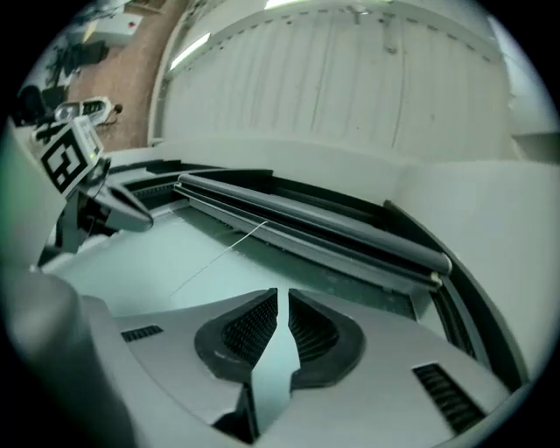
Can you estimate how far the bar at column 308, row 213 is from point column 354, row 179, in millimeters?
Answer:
Around 747 mm
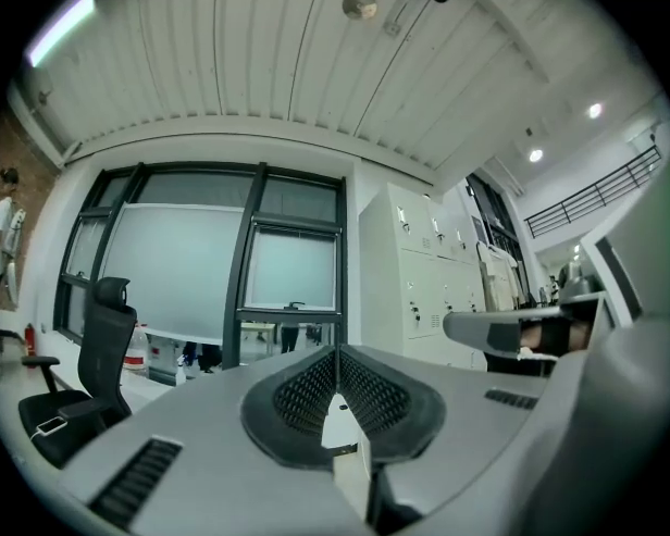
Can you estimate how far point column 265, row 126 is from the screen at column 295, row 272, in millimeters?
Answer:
Around 1496 mm
